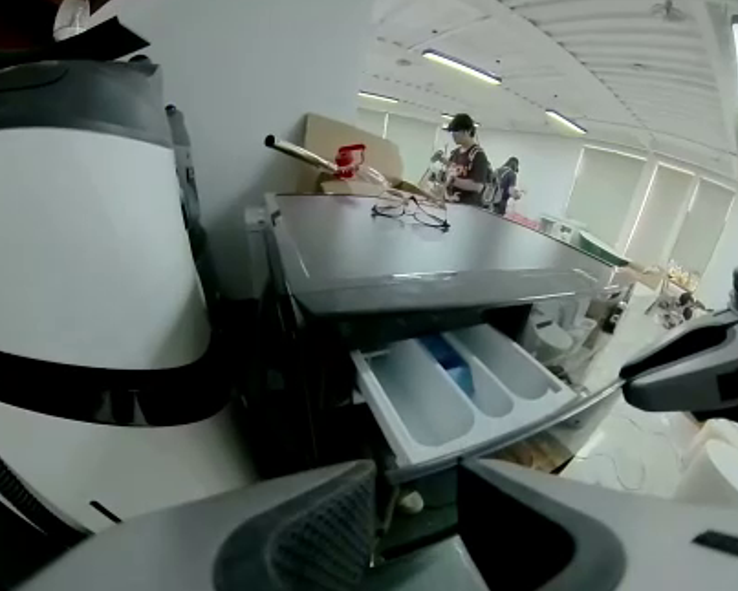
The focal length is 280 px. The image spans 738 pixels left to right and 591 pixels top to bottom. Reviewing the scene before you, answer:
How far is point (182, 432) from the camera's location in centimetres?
32.5

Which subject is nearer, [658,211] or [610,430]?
[610,430]

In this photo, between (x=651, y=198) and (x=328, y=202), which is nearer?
(x=328, y=202)

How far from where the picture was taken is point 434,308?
0.20 meters

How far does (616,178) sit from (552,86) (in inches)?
103.77

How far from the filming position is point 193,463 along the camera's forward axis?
330mm

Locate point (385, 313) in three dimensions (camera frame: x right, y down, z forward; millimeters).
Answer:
(11, 13, 192)

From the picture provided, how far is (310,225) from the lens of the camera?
385 millimetres

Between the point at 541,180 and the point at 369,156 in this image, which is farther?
the point at 541,180

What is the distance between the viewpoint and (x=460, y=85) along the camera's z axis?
4.11 m

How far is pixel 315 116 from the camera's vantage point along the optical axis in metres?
1.39

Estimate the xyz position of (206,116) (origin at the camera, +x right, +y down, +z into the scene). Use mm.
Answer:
(-798, -866, 1164)

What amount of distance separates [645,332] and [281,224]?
419.1cm

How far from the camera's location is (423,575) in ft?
1.68

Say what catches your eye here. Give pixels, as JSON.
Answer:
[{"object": "drawer", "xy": [458, 396]}]

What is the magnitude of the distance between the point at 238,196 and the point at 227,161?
0.623ft

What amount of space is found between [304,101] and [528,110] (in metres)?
5.20

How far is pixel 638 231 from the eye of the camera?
4.12 m
